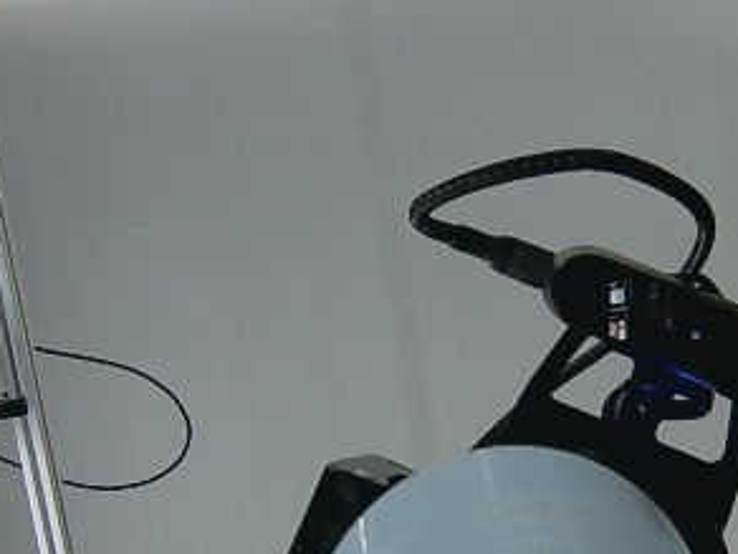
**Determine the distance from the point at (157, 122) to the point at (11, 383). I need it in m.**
They're about 0.51 metres apart.

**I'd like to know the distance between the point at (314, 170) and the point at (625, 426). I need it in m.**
That's roughly 1.41 metres.

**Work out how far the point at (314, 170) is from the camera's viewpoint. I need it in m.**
Approximately 1.73 metres.

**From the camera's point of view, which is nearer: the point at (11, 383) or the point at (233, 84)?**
The point at (11, 383), it seems.

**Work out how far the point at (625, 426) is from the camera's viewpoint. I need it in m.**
Somewhere near 0.33 metres.

